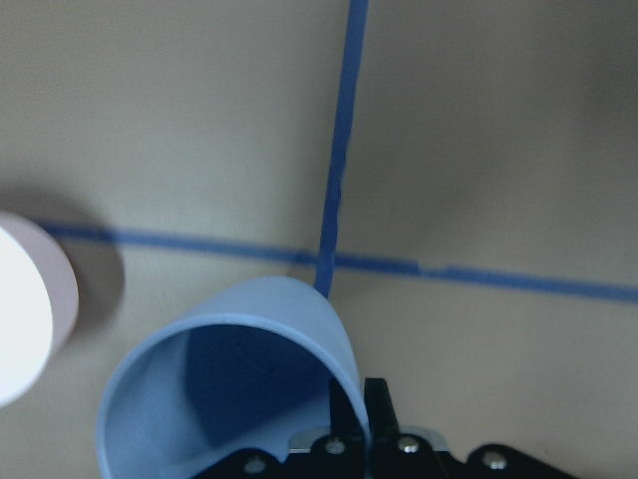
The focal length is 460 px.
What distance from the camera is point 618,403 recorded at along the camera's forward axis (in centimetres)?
26.7

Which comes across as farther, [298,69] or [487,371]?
[487,371]

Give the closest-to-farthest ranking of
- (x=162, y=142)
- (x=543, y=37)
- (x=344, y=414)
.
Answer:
(x=344, y=414), (x=543, y=37), (x=162, y=142)

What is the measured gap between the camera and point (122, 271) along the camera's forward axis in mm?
269

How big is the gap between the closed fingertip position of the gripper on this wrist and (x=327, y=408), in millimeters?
58

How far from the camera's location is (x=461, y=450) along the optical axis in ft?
0.921

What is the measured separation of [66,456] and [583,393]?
0.327 m

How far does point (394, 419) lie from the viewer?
0.425 ft

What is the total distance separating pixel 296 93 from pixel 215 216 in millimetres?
81

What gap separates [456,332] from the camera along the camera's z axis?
0.866 feet

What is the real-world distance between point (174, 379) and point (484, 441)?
0.194 meters

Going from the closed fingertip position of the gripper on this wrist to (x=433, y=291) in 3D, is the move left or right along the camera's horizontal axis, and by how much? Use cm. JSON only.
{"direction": "right", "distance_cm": 5.0}

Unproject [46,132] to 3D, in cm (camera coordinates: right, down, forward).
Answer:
(-15.3, -5.9, 25.4)

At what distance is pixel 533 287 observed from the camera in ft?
0.838

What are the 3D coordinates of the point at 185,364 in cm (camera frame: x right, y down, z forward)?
(-5.8, 5.3, 19.6)

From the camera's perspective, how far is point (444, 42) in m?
0.231

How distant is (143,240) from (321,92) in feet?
0.430

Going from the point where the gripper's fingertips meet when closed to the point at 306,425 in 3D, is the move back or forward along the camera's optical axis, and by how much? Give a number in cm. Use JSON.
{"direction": "forward", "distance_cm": 4.0}

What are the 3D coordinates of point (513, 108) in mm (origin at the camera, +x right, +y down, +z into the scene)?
(98, -67, 236)

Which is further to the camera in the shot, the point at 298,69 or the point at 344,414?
the point at 298,69

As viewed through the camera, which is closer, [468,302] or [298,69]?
[298,69]

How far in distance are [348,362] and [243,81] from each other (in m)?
0.161

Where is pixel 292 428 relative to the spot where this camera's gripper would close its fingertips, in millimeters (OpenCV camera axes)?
(-25, 22, 36)

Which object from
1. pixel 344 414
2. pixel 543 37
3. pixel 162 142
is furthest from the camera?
pixel 162 142

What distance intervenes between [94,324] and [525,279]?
0.830ft

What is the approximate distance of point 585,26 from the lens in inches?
8.84

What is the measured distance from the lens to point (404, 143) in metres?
0.244
